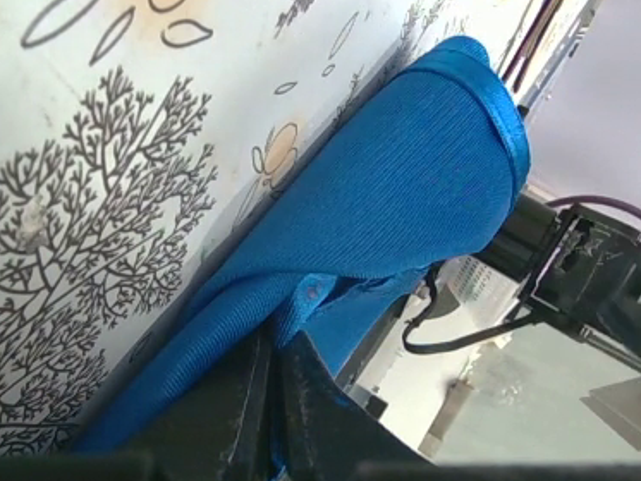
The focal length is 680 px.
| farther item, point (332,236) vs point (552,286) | point (552,286) |
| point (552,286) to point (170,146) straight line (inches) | 18 |
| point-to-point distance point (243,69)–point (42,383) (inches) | 2 |
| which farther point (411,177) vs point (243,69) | point (411,177) |
